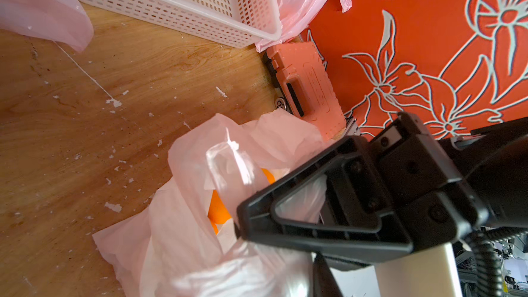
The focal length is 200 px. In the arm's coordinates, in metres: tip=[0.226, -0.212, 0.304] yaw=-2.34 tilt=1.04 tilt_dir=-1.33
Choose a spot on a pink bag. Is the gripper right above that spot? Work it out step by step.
Pink bag: at (54, 15)
Spot straight below the gripper: (289, 264)
Offset right in the picture ≈ -0.157 m
Offset up in the picture ≈ 0.224 m
Picture right, in the arm's axes = (cos(yaw), sin(yaw)) = (cos(-2.34), sin(-2.34)) = (-0.696, -0.718)
Picture up, in the arm's axes = (-sin(yaw), cos(yaw)) = (0.718, -0.696)
Move = offset right × picture right + offset up × picture up = -0.157 × (-0.696, -0.718) + 0.224 × (0.718, -0.696) = (0.270, -0.043) m
Goal = tip + move = (0.226, -0.212) + (0.270, -0.043) = (0.496, -0.255) m
Length of the move = √(0.270² + (-0.043)²) = 0.273 m
Lined up (within 0.02 m)? 0.273 ≥ 0.02, so no
